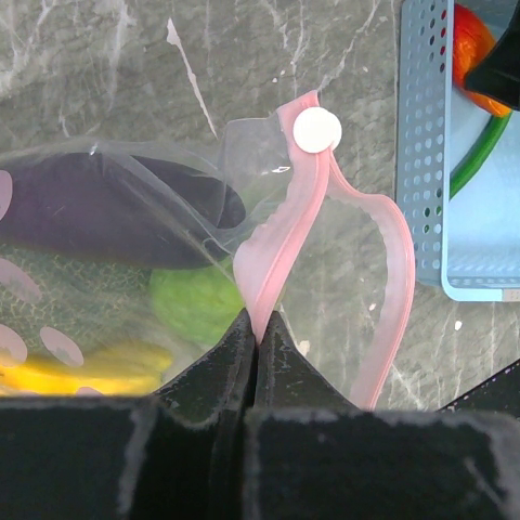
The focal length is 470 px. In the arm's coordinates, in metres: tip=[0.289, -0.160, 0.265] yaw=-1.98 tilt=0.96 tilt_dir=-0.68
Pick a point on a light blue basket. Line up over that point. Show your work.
Light blue basket: at (515, 244)
Spot straight below the gripper: (165, 290)
Offset right in the image ≈ 0.372 m
Offset up in the image ≈ 0.049 m
Image right, in the arm's axes = (cos(yaw), sin(yaw)) = (cos(-1.98), sin(-1.98)) = (-0.398, -0.917)
Image up, in the arm's axes = (-sin(yaw), cos(yaw)) = (0.917, -0.398)
Move = offset right × image right + offset up × image up = 0.372 × (-0.398, -0.917) + 0.049 × (0.917, -0.398) = (-0.103, -0.361) m
Goal = tip + move = (0.289, -0.160) + (-0.103, -0.361) = (0.186, -0.521) m
Distance to move = √((-0.103)² + (-0.361)²) = 0.375 m
Lined up before moving (within 0.02 m)? 0.375 ≥ 0.02, so no
